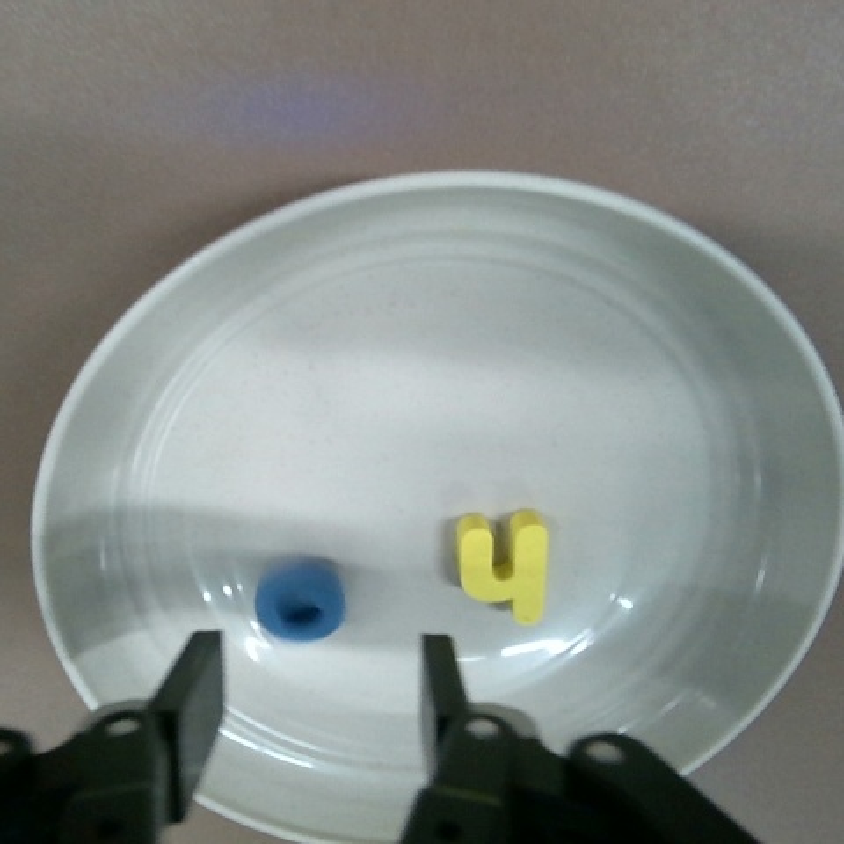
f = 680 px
EE-frame delta to the beige plate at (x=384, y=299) ... right 14 mm, up 89 mm, forward 5 mm
